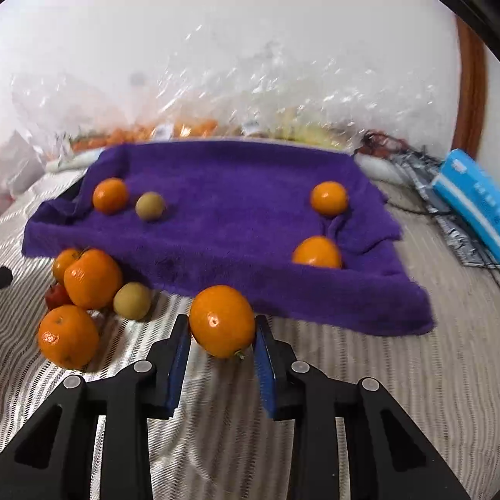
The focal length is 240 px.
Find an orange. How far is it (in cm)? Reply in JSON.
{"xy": [222, 320], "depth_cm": 10.1}
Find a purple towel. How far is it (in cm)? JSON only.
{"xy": [239, 214], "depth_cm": 21.4}
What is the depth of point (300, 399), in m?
0.065
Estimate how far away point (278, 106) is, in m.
0.310
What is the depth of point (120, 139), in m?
0.403
